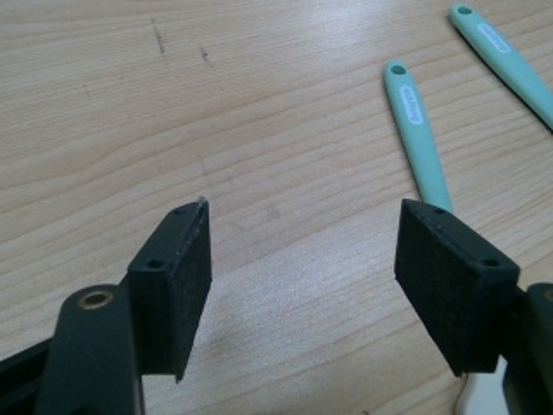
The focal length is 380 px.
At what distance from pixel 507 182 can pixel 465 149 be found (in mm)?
23

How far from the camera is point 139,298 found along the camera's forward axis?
2.74 inches

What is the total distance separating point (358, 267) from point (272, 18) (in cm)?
15.5

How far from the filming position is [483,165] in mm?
176

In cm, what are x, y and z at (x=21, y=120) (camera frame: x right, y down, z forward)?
(-12.4, -4.3, 17.8)

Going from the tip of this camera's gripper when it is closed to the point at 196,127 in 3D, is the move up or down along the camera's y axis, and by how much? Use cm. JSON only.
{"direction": "up", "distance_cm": 4.6}

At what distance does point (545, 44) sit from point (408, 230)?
0.648 ft

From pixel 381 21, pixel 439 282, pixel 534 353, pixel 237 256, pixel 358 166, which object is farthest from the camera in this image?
pixel 381 21

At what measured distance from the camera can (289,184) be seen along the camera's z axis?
167 mm

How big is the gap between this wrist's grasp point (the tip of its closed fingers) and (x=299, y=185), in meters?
0.056

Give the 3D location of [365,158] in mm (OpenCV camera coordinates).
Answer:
(41, -23, 175)

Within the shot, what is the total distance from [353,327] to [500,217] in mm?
83

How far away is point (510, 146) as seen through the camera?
0.598 feet

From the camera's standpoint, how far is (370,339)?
138mm

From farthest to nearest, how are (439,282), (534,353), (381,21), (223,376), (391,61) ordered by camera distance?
(381,21) → (391,61) → (223,376) → (439,282) → (534,353)

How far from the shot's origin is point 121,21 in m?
0.213

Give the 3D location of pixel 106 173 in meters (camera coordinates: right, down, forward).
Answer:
(-0.077, -0.015, 0.166)

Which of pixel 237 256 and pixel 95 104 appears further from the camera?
pixel 95 104

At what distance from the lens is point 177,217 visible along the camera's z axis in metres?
0.092

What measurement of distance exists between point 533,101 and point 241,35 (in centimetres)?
15.6

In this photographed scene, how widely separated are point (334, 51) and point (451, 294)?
0.546 ft

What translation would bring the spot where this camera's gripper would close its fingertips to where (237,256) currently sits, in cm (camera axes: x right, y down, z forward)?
(-2.2, 1.2, 3.7)

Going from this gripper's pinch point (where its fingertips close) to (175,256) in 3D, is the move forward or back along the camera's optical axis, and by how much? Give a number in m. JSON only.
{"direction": "back", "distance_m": 0.040}

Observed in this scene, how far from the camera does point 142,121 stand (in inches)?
7.09

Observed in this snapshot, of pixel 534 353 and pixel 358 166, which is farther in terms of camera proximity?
pixel 358 166

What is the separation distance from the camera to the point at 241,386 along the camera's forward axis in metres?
0.129

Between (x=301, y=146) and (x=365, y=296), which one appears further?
(x=301, y=146)
